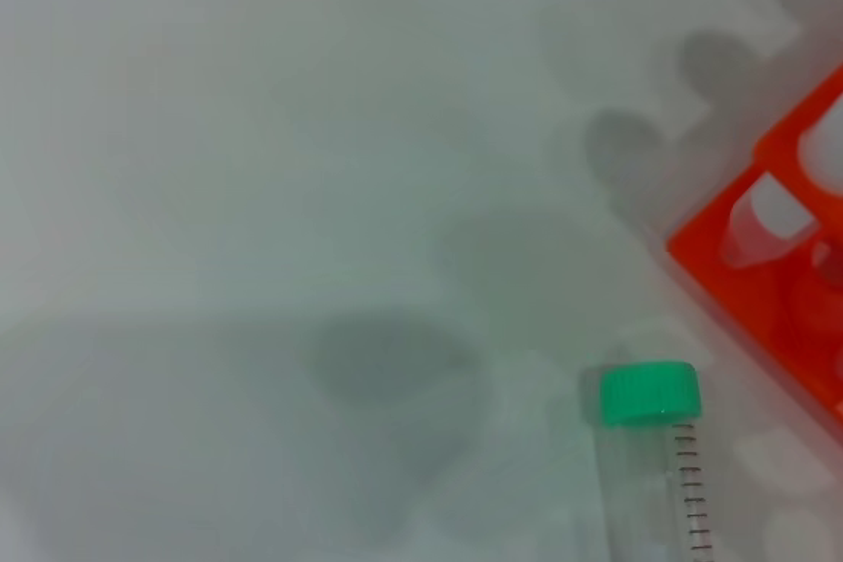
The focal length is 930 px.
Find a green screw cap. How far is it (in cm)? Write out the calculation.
Location: (643, 394)
Edges: (600, 398), (699, 389)
Apparent span = sqrt((699 - 600)^2 + (398 - 389)^2) = 99 px
Physical span: about 2.1 cm
Depth = focal length * physical span / apparent span = 930 * 2.1 / 99 = 19.7 cm
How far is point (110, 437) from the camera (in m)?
0.188
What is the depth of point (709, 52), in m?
0.238
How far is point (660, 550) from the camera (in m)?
0.200
